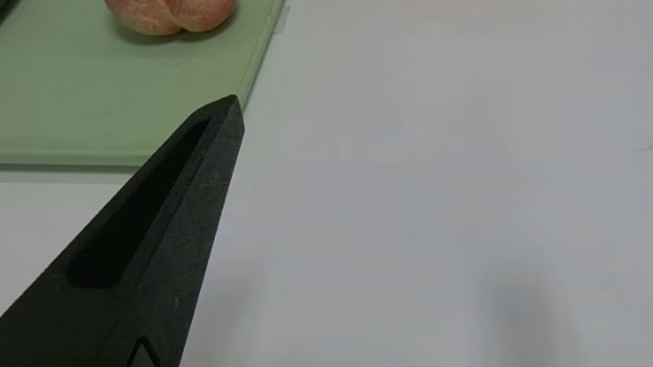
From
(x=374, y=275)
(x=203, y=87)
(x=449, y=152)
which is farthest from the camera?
(x=203, y=87)

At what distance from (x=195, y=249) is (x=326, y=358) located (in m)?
0.112

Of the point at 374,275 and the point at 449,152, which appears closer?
the point at 374,275

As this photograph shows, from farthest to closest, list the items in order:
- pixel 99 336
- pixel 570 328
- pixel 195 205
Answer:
pixel 570 328
pixel 195 205
pixel 99 336

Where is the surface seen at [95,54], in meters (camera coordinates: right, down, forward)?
(-0.127, -0.073, 0.337)

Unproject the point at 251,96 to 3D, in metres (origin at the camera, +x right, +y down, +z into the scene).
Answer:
(-0.037, -0.045, 0.302)

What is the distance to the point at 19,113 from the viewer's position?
30.6 centimetres

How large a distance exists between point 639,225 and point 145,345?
205 millimetres

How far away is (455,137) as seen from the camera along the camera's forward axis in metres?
0.266

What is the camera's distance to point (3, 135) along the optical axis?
0.969 ft

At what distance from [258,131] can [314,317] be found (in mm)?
106

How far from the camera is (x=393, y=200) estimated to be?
0.243m

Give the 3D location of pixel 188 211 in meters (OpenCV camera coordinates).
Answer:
(-0.022, 0.004, 0.097)

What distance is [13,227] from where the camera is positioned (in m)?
0.256

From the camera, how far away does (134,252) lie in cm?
9.0

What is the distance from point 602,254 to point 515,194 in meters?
0.043

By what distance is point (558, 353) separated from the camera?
19.0cm

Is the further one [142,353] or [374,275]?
[374,275]

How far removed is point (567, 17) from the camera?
1.067 feet

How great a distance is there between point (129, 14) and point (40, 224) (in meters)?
0.124

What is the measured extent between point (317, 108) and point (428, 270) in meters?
0.110

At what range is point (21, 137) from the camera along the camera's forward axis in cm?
29.3

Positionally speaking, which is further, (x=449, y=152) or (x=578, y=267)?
(x=449, y=152)
